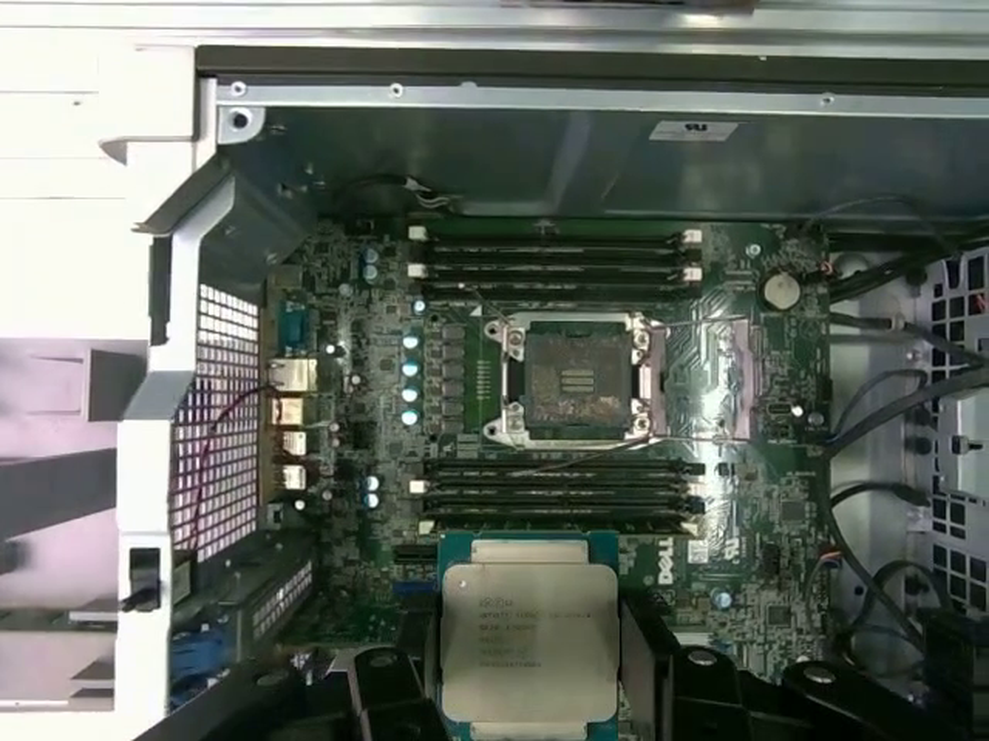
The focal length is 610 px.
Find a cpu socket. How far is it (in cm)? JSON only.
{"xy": [581, 385], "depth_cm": 33.9}
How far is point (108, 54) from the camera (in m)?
0.192
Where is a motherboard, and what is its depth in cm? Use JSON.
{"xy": [482, 374], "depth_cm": 34.1}
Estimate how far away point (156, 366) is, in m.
0.204
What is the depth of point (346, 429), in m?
0.338
